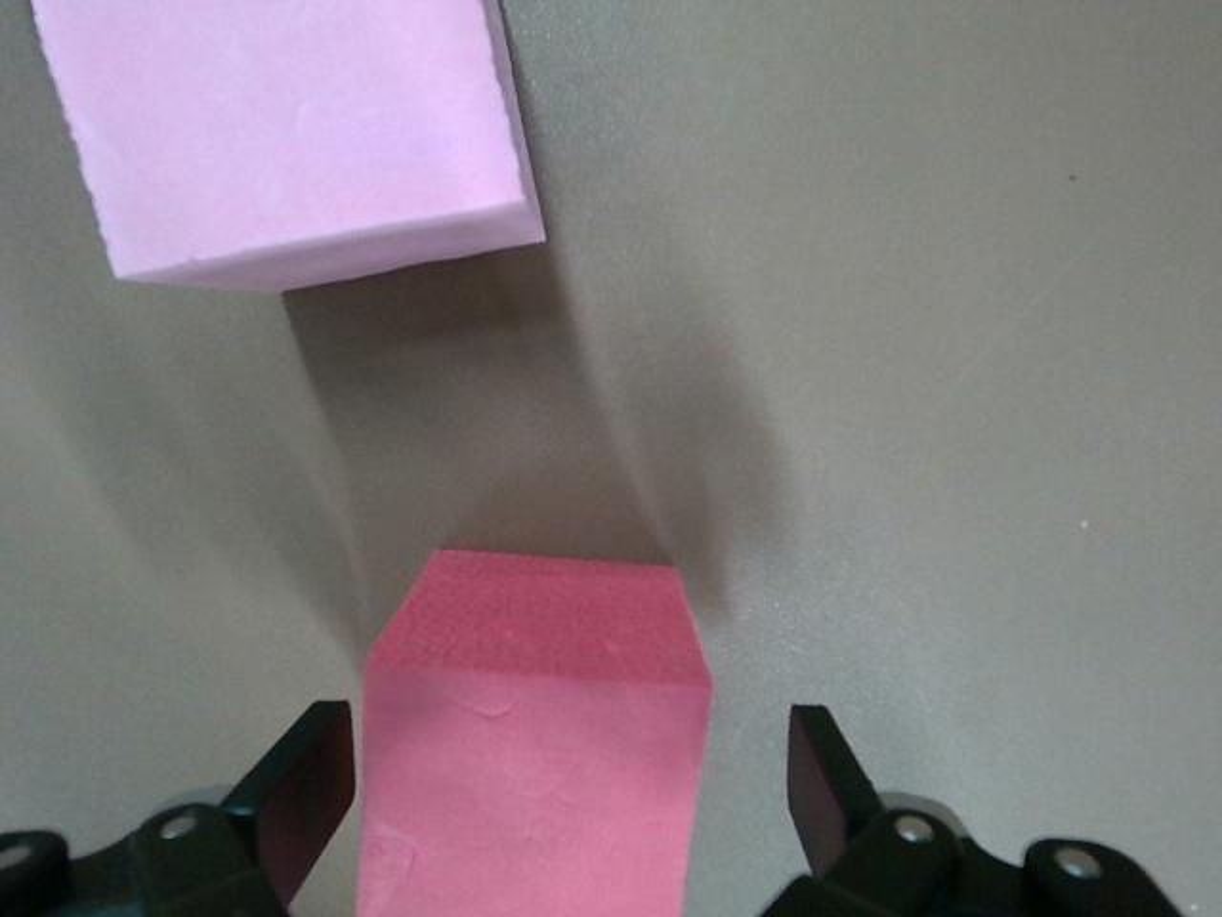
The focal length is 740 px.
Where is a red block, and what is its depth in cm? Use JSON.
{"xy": [537, 746], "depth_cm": 12.8}
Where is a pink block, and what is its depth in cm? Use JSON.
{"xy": [287, 123], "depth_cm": 10.6}
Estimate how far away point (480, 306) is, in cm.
17.0
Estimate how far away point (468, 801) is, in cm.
12.9
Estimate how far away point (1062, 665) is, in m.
0.192
